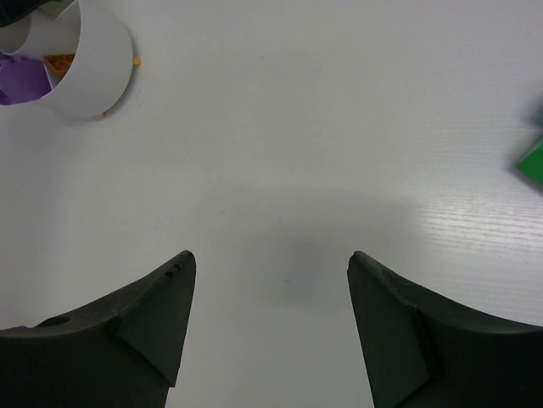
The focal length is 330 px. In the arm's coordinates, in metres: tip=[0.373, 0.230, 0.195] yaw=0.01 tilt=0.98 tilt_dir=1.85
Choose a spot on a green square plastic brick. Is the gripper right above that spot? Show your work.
Green square plastic brick: at (530, 166)
Going straight down, the gripper lands at: (347, 244)
Offset right in the picture ≈ 0.154 m
Offset up in the picture ≈ 0.063 m
Picture right, in the arm's axes = (cos(yaw), sin(yaw)) = (cos(0.01), sin(0.01)) = (1.000, 0.010)
Picture up, in the arm's axes = (-sin(yaw), cos(yaw)) = (-0.010, 1.000)
Move = offset right * picture right + offset up * picture up = 0.154 * (1.000, 0.010) + 0.063 * (-0.010, 1.000) = (0.153, 0.065) m
New position = tip + move = (0.373, 0.230) + (0.153, 0.065) = (0.526, 0.295) m
Length of the move = sqrt(0.153^2 + 0.065^2) = 0.166 m
Lined up (within 0.02 m)? 0.166 >= 0.02, so no
